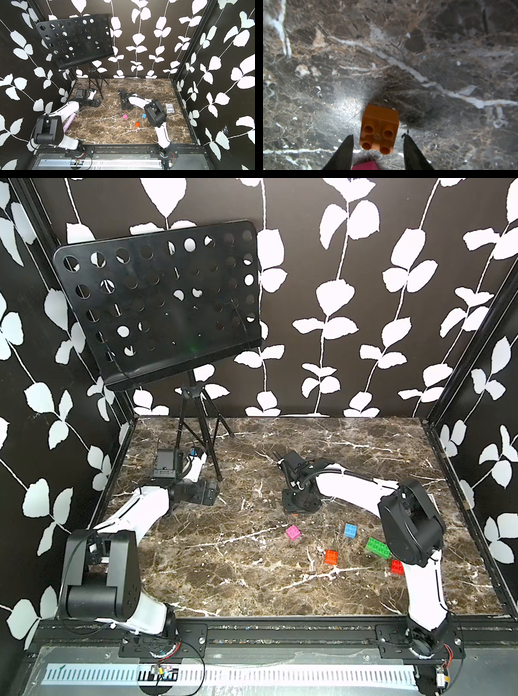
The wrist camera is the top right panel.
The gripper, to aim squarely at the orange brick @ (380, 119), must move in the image up.
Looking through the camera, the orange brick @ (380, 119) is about 8 centimeters away.
